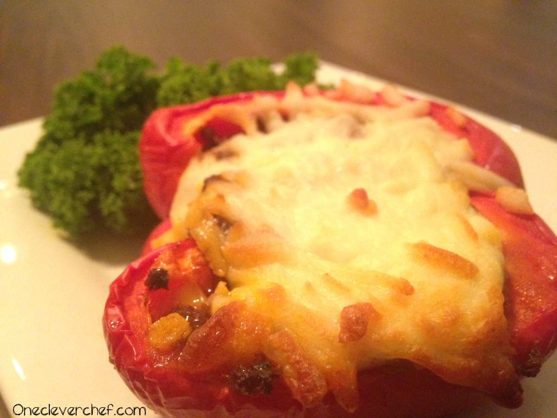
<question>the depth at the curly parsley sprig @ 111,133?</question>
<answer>0.205 meters</answer>
